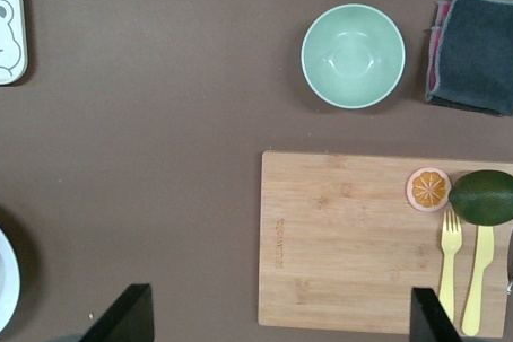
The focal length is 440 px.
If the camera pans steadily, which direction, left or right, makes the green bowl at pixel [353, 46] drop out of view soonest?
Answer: left
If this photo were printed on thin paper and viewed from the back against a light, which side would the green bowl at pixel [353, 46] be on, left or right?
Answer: left
